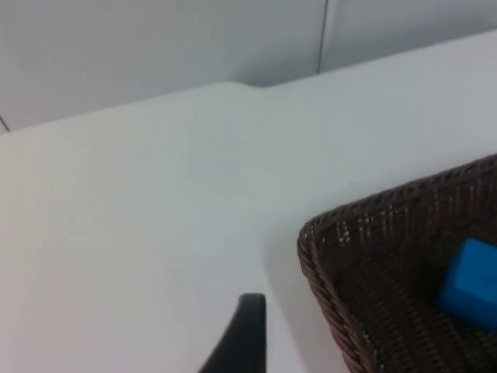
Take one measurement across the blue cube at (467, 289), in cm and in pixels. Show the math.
True size ≈ 7.2 cm
Edges: (467, 238), (467, 322)
Apparent size = 322 − 238 = 84 px
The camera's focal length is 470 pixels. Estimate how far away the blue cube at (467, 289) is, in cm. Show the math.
Depth = focal length × true size / apparent size = 470 × 7.2 / 84 = 40.3 cm
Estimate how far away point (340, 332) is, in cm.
36.2
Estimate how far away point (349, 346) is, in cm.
35.7
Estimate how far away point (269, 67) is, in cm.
61.8
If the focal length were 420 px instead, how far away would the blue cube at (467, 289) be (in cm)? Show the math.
Depth = focal length × true size / apparent size = 420 × 7.2 / 84 = 36.0 cm
